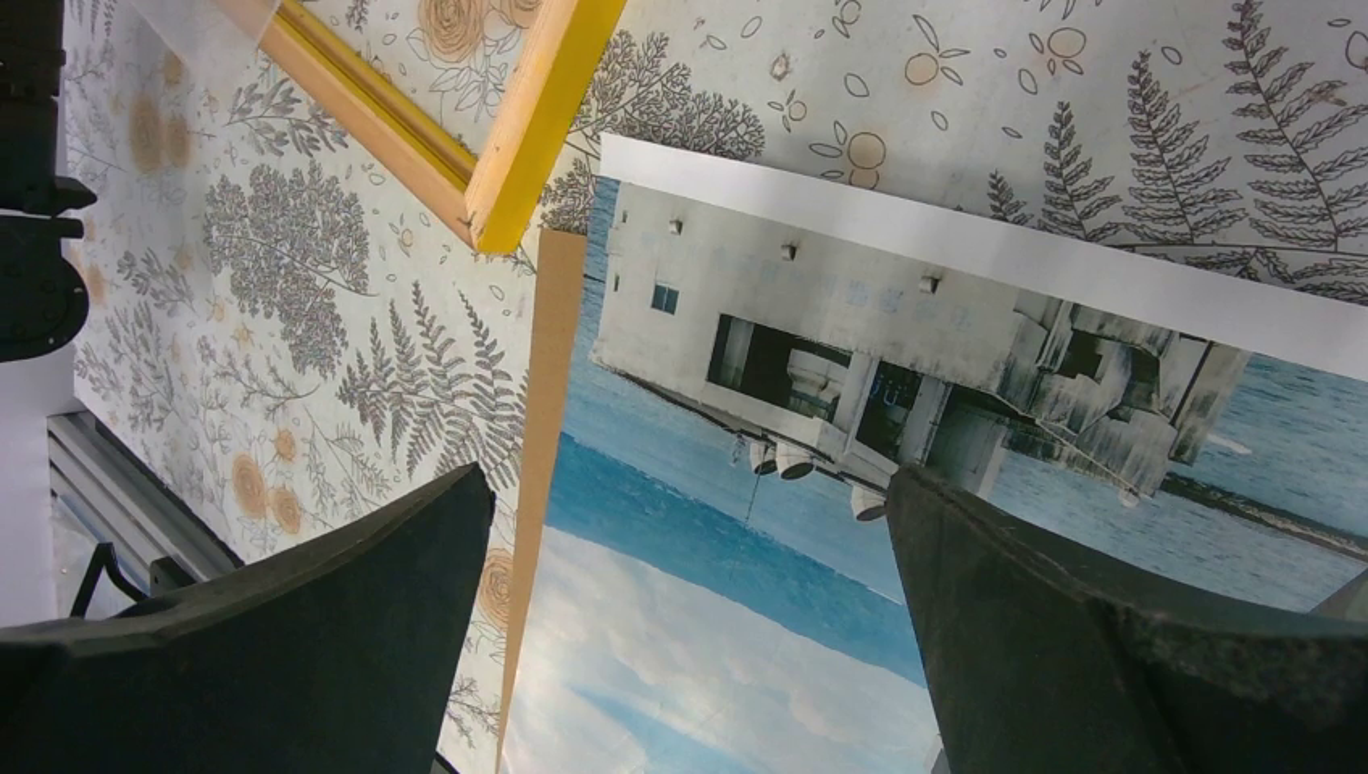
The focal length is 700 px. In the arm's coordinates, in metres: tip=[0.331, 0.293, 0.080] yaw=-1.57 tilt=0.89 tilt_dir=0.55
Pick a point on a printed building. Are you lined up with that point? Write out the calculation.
Printed building: at (876, 362)
Where the gripper would land, going straight down: (815, 426)
Error right in the picture ≈ 0.018 m
Error up in the picture ≈ 0.020 m
Picture right, in the arm's axes = (cos(yaw), sin(yaw)) = (cos(-1.57), sin(-1.57)) = (0.001, -1.000)
Picture up, in the arm's axes = (-sin(yaw), cos(yaw)) = (1.000, 0.001)
Move = error right × picture right + error up × picture up = 0.018 × (0.001, -1.000) + 0.020 × (1.000, 0.001) = (0.020, -0.018) m
Goal = tip + move = (0.331, 0.293) + (0.020, -0.018) = (0.351, 0.275) m
Length of the move = √(0.020² + (-0.018)²) = 0.027 m
Lined up (within 0.02 m)? 0.027 ≥ 0.02, so no
